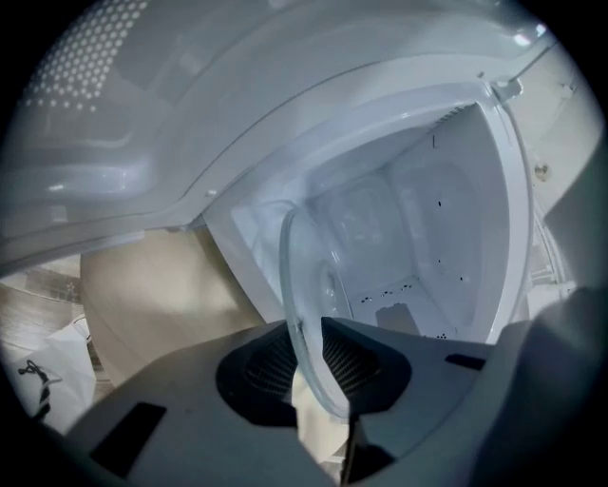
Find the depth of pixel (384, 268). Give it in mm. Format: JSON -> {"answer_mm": 315}
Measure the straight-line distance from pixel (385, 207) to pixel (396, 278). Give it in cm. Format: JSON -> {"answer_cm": 17.3}
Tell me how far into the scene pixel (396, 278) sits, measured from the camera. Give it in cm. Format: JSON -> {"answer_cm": 31.6}
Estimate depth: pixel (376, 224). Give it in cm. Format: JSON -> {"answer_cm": 29.3}
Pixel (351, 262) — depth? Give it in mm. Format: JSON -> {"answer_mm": 322}
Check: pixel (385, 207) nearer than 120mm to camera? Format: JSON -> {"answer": false}
